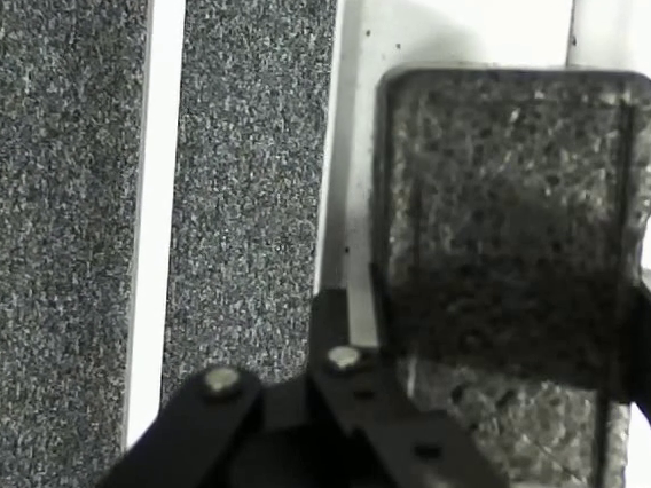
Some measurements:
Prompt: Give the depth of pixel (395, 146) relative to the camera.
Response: In this image, the depth of pixel (395, 146) is roughly 15.1 centimeters.

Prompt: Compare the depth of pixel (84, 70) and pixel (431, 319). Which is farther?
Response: Of pixel (84, 70) and pixel (431, 319), the one with the larger depth is pixel (84, 70).

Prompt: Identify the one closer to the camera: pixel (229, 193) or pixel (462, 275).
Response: When pixel (229, 193) and pixel (462, 275) are compared by distance to the camera, the closer is pixel (462, 275).

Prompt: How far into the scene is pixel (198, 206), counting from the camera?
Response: From the viewpoint of this photo, pixel (198, 206) is 95.5 centimeters away.

